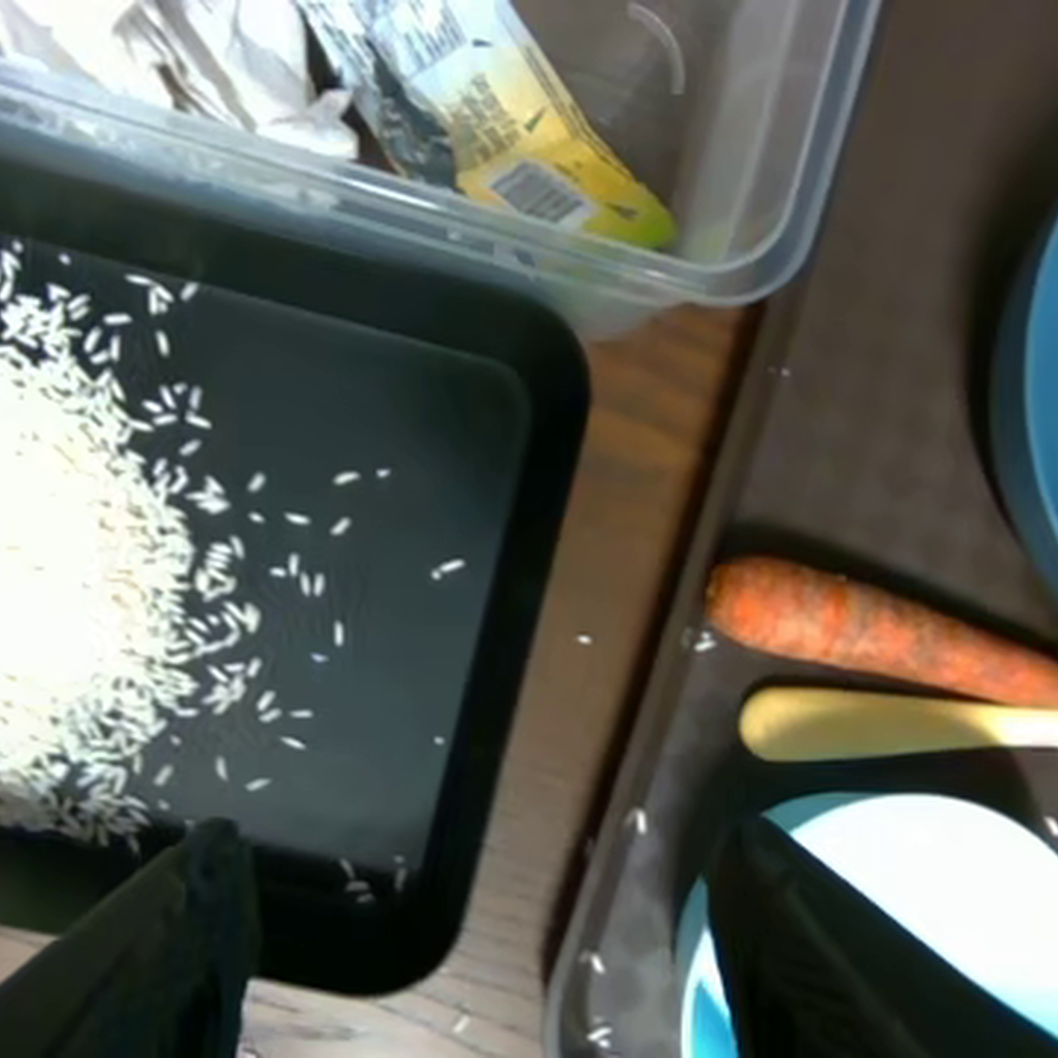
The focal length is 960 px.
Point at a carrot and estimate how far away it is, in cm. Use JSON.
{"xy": [792, 612], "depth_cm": 26.8}
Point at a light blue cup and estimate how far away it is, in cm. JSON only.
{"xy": [974, 883], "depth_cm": 25.8}
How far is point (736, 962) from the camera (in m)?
0.08
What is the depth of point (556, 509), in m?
0.26
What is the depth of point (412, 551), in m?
0.28
